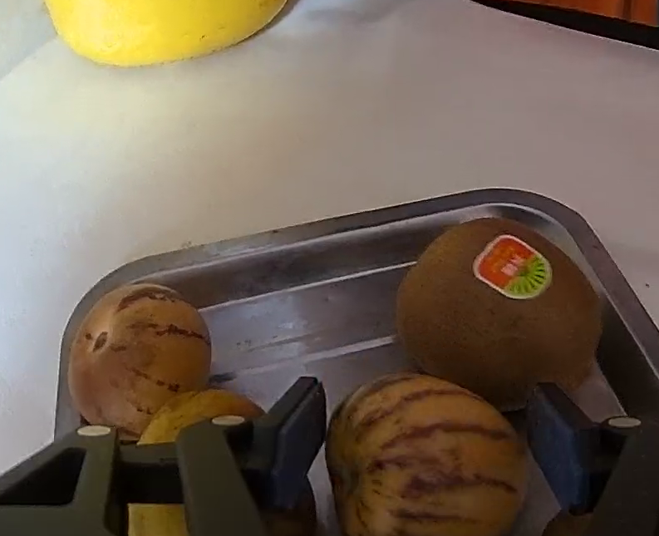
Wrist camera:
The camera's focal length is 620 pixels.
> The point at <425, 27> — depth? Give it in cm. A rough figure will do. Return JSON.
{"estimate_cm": 39}
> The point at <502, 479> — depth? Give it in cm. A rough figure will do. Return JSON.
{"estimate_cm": 13}
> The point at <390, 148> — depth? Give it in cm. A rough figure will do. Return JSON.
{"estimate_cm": 30}
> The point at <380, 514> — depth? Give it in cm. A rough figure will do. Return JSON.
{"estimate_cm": 13}
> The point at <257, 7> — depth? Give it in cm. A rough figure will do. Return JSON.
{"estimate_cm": 36}
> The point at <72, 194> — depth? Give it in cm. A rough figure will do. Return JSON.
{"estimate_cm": 29}
